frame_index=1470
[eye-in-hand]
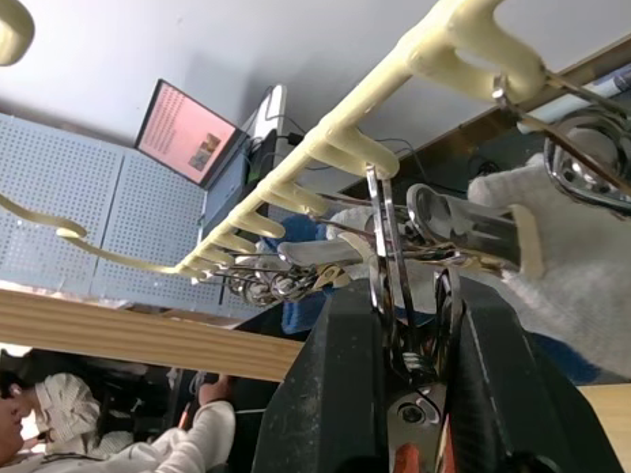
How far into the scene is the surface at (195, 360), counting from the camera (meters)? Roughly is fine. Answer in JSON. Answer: {"answer_m": 0.56}
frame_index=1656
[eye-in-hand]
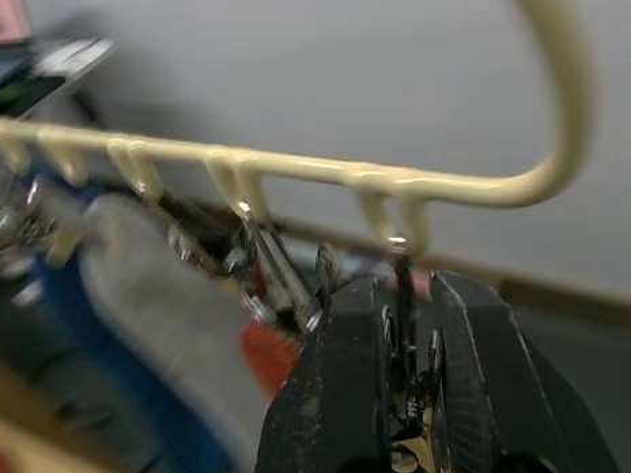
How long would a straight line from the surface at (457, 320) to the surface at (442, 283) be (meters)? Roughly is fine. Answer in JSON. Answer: {"answer_m": 0.01}
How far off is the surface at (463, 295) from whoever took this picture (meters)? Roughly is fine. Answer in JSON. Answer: {"answer_m": 0.08}
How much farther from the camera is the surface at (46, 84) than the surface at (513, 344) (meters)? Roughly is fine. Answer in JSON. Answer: {"answer_m": 0.91}
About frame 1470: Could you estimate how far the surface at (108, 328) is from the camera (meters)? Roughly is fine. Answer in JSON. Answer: {"answer_m": 0.52}
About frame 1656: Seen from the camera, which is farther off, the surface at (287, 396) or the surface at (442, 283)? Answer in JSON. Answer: {"answer": "surface at (442, 283)"}
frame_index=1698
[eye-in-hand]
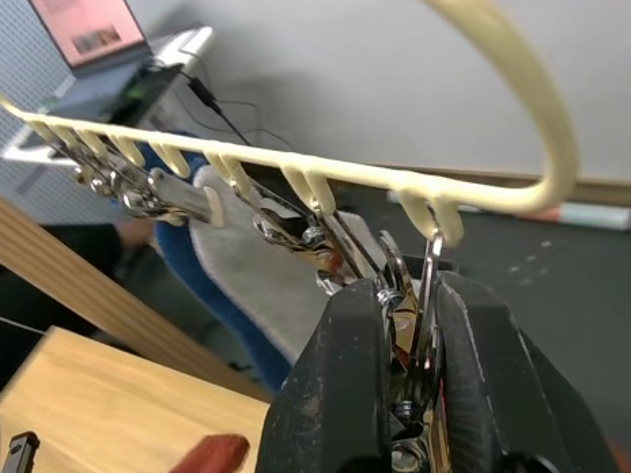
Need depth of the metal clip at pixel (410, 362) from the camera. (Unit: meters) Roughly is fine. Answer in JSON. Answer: {"answer_m": 0.09}
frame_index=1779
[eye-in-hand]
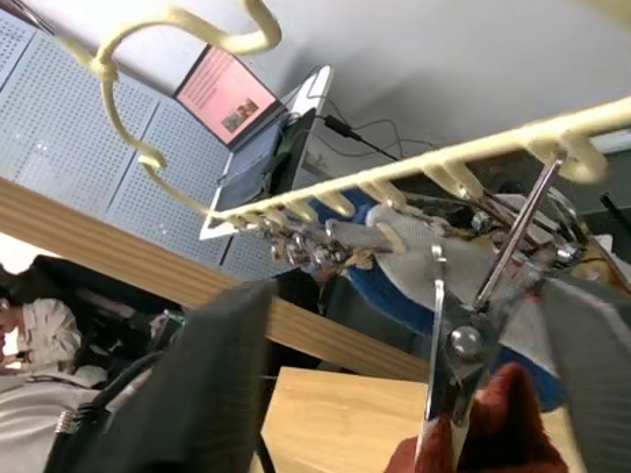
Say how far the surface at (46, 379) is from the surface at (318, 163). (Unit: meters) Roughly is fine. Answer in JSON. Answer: {"answer_m": 0.65}
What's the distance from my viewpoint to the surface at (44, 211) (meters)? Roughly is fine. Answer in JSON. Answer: {"answer_m": 0.52}
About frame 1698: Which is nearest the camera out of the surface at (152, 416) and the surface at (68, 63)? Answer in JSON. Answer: {"answer": "surface at (152, 416)"}
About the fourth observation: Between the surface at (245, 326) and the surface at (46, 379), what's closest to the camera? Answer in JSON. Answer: {"answer": "surface at (245, 326)"}
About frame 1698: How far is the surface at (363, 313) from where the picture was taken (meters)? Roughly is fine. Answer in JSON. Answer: {"answer_m": 0.08}
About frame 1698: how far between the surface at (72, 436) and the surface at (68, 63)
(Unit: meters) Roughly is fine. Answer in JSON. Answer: {"answer_m": 1.19}
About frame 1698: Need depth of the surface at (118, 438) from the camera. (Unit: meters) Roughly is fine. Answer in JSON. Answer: {"answer_m": 0.47}
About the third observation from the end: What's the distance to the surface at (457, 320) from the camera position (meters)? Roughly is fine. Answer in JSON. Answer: {"answer_m": 0.08}
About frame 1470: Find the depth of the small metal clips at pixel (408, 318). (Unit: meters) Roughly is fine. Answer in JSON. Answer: {"answer_m": 0.09}
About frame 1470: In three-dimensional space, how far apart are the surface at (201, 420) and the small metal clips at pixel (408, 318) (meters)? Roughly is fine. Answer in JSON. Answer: {"answer_m": 1.12}
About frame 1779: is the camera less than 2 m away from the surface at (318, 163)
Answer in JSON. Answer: {"answer": true}
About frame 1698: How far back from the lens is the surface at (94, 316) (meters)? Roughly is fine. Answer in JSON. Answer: {"answer_m": 0.58}
